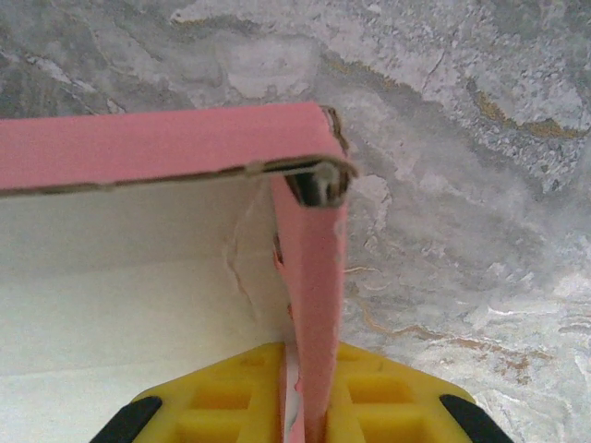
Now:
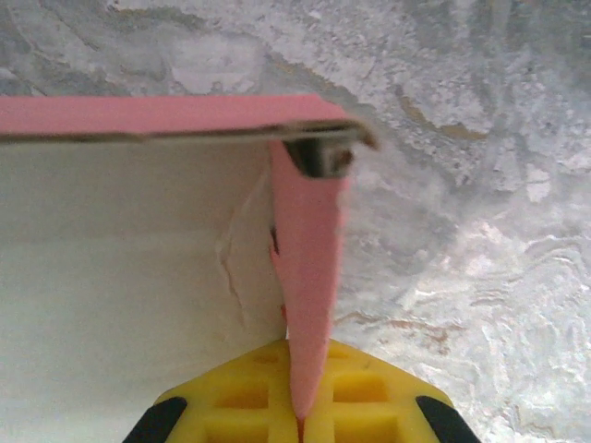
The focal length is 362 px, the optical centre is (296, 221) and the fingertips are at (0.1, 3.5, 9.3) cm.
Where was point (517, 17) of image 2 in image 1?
out of view
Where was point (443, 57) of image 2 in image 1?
[529, 43]
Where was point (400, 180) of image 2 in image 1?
[471, 185]
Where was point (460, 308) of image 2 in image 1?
[545, 333]
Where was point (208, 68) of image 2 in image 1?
[263, 72]
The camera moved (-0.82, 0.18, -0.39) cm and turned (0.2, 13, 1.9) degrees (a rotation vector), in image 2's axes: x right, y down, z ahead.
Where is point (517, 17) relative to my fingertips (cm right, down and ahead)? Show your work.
Match in image 1: out of view, so can't triangulate
Depth by eye ≈ 11.7 cm
Right of the camera = (x - centre x) * depth / focal length = (517 - 296) * 11.7 / 362 = 7.1 cm
Down from the camera = (y - centre y) * depth / focal length = (17 - 221) * 11.7 / 362 = -6.6 cm
From the fingertips = (right, down, depth) - fingertips = (7.1, -6.6, 11.7) - (0.1, 3.5, 9.3) = (7.0, -10.1, 2.4) cm
If I closed now, would that point be between the fingertips? no
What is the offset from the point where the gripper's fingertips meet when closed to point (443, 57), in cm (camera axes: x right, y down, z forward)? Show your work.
Match in image 1: (529, 43)
Lens distortion: small
With the camera's turn undone = (529, 43) rotated by (-0.2, -13, -1.9) degrees = (421, 58)
Shift in x = 421 - 443 = -22 px
Pixels from centre = 421 - 296 = 125 px
Depth = (focal length * move right - pixels from centre * move ahead) / shift = (362 * (-0.82) - 125 * (-0.39)) / (-22) = (-296.84 - (-48.75)) / (-22) = -248.09 / (-22) = 11.3 cm
Right of the camera = (x - centre x) * depth / focal length = (443 - 296) * 11.3 / 362 = 4.6 cm
Down from the camera = (y - centre y) * depth / focal length = (57 - 221) * 11.3 / 362 = -5.1 cm
From the fingertips = (right, down, depth) - fingertips = (4.6, -5.1, 11.3) - (0.1, 3.5, 9.3) = (4.5, -8.6, 2.0) cm
If I closed now, would that point be between the fingertips? no
